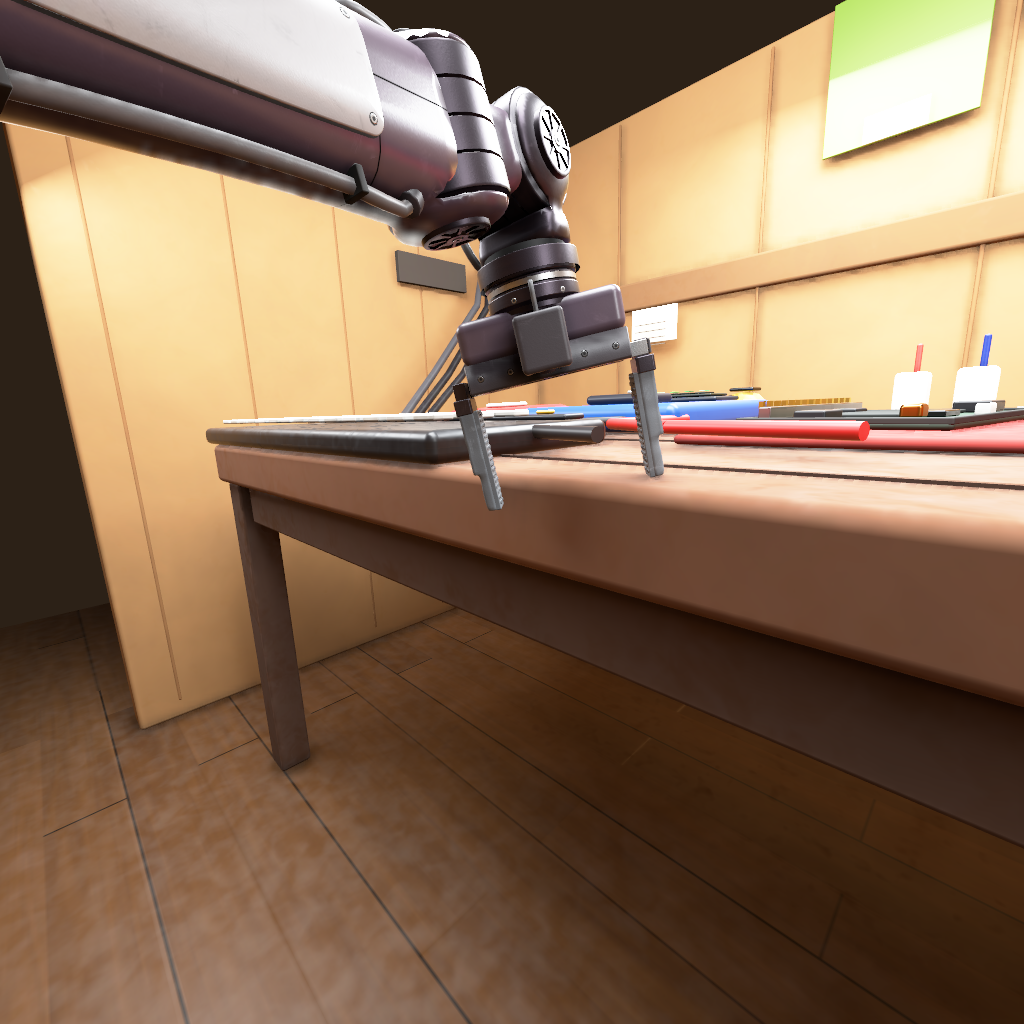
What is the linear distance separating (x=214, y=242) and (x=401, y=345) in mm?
607

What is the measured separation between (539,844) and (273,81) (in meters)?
1.120

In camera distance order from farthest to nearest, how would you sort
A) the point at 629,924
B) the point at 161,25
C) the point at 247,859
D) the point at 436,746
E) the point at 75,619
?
the point at 75,619
the point at 436,746
the point at 247,859
the point at 629,924
the point at 161,25

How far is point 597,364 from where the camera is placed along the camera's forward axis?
32.0 centimetres

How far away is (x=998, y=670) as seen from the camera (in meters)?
0.203

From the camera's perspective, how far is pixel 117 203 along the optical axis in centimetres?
116.0

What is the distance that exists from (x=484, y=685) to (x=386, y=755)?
374 mm

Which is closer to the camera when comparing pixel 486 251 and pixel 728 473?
pixel 486 251

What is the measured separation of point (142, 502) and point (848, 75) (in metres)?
2.177

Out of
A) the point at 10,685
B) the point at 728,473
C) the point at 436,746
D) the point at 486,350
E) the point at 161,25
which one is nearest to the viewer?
the point at 161,25

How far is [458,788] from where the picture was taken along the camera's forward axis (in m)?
1.088

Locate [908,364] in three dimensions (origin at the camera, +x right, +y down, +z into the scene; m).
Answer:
(1.080, -0.402, 1.314)

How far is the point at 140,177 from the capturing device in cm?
118.3

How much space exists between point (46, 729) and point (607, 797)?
1.545 metres

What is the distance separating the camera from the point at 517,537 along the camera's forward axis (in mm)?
401

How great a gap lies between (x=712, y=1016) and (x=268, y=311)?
1792mm

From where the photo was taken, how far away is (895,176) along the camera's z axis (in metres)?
1.268

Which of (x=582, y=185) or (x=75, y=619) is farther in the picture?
(x=75, y=619)

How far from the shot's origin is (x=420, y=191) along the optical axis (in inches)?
8.87

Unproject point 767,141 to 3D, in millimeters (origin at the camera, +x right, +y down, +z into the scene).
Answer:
(766, -1110, 1446)

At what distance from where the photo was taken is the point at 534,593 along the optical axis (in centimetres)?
43.4

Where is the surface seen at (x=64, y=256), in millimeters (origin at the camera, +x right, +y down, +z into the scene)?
(-1027, -587, 1108)

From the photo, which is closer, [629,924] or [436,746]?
[629,924]
